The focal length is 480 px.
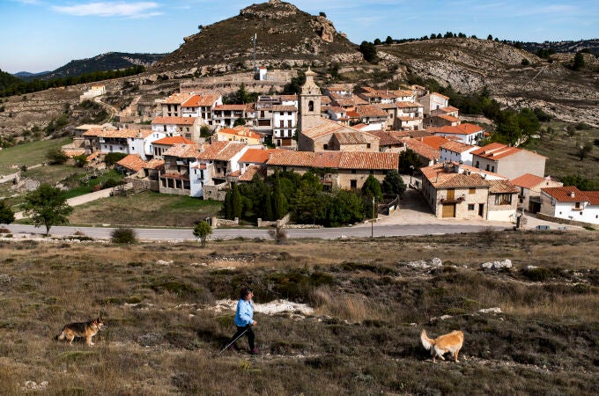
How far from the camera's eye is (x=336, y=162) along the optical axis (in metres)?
48.3

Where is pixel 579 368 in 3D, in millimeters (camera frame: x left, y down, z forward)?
(-5718, 3485, 9914)

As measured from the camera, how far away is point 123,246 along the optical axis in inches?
1130

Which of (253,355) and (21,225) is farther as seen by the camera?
(21,225)

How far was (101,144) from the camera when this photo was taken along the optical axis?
70562mm

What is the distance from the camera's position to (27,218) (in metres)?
44.8

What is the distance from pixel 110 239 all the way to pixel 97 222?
11.1m

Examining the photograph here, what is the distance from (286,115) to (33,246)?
4488 cm

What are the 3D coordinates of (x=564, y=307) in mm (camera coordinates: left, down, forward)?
(-7745, 3209, 14188)

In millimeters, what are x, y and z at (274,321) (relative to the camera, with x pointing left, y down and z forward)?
(661, 3256, 12758)

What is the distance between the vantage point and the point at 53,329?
11445mm

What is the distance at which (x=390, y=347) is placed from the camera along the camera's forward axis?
10.8 m

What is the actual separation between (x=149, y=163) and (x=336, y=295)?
159 feet

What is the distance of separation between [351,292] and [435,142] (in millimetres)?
54665

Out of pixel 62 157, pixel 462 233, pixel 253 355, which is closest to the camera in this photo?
pixel 253 355

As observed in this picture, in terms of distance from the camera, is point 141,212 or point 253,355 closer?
point 253,355

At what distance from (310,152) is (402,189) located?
33.4 feet

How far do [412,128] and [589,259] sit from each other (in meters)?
59.5

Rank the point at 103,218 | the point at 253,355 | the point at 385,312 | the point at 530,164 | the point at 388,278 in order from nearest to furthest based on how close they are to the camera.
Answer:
1. the point at 253,355
2. the point at 385,312
3. the point at 388,278
4. the point at 103,218
5. the point at 530,164

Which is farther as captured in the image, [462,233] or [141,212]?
[141,212]

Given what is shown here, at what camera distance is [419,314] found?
13.6m

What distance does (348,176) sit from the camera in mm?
47875

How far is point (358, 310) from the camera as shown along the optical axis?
1391 centimetres
